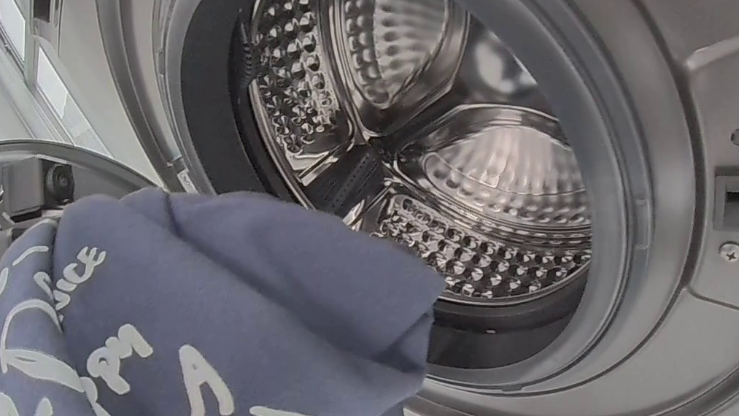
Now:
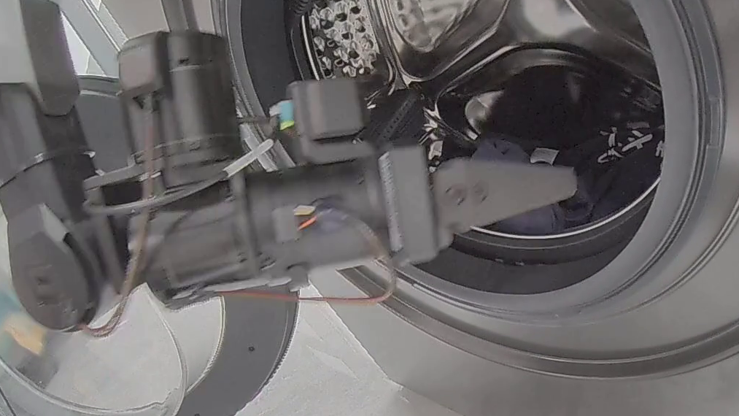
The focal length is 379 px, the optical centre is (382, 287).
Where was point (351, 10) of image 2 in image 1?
[310, 67]
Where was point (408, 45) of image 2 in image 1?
[367, 101]
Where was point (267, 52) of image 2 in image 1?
[214, 123]
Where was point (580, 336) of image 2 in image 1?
[527, 406]
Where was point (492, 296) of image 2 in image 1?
[439, 366]
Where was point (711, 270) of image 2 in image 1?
[649, 355]
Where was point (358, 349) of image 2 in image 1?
hidden
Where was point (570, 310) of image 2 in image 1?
[514, 385]
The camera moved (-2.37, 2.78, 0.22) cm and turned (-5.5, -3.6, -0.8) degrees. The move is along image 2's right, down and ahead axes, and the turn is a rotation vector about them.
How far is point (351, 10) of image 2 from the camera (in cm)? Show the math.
Same point in image 1: (310, 67)
Lens distortion: too large to triangulate
Depth by eye: about 43.9 cm
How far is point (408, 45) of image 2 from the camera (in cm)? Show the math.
Same point in image 1: (367, 101)
Lens distortion: too large to triangulate
Depth by eye: about 49.1 cm
